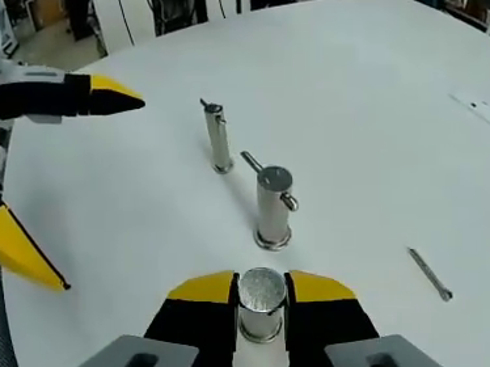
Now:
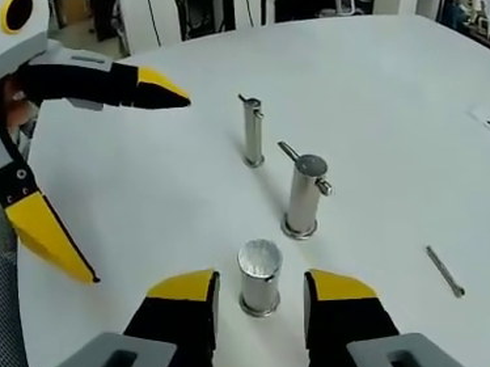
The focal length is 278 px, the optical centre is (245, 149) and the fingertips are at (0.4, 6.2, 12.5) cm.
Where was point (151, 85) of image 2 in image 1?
[105, 91]
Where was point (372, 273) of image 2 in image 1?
[352, 276]
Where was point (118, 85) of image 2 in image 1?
[73, 96]
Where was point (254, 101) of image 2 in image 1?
[216, 107]
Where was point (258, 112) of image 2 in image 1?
[220, 118]
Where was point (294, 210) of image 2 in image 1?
[265, 221]
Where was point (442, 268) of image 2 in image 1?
[427, 270]
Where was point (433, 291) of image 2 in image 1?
[418, 294]
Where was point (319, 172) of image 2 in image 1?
[284, 186]
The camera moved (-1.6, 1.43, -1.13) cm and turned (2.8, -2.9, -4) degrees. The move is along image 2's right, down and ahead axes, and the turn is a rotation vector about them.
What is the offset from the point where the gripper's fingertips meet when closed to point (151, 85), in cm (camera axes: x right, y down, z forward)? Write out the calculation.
Same point in image 1: (105, 91)
Lens distortion: too large to triangulate
Depth by eye: about 19.4 cm
Right of the camera: about -7.0 cm
Down from the camera: about -4.7 cm
From the fingertips = (right, down, depth) - fingertips = (-7.0, -4.7, 19.4) - (0.4, 6.2, 12.5) = (-7.4, -10.9, 6.9) cm
Between the fingers? no
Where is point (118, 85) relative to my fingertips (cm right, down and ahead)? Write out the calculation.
Same point in image 1: (73, 96)
Lens distortion: too large to triangulate
Depth by eye: about 18.5 cm
Right of the camera: about -9.3 cm
Down from the camera: about -4.7 cm
From the fingertips = (right, down, depth) - fingertips = (-9.3, -4.7, 18.5) - (0.4, 6.2, 12.5) = (-9.7, -10.9, 6.0) cm
Between the fingers? no
